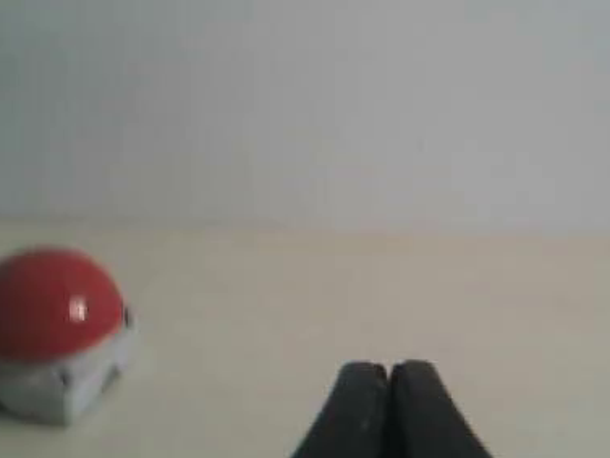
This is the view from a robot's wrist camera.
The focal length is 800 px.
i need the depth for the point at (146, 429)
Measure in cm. 45.7 cm
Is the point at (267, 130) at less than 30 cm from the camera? no
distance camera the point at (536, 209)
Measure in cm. 70.6 cm
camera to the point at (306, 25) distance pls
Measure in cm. 63.6 cm
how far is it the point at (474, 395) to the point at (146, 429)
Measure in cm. 19.1 cm
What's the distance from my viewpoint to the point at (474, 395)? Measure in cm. 48.1 cm
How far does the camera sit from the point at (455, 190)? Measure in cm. 70.1 cm
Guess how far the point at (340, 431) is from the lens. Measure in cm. 9.4 cm
